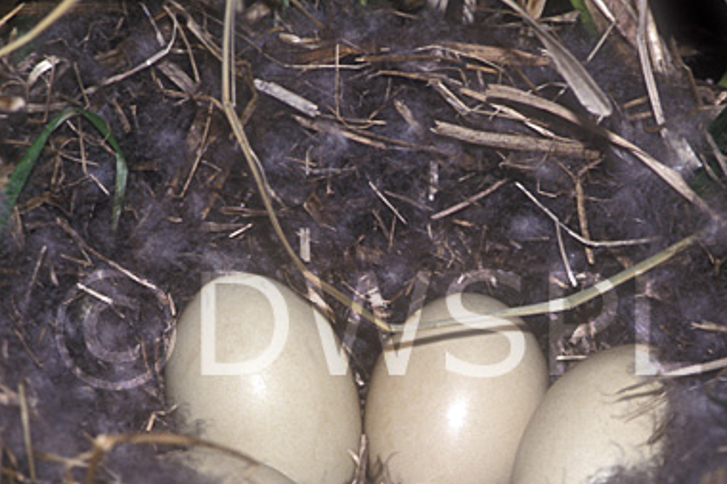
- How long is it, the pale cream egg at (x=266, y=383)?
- 5.4 centimeters
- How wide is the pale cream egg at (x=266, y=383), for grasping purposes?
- 3.8 centimeters
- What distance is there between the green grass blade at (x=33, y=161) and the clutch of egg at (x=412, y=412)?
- 10.0 centimeters
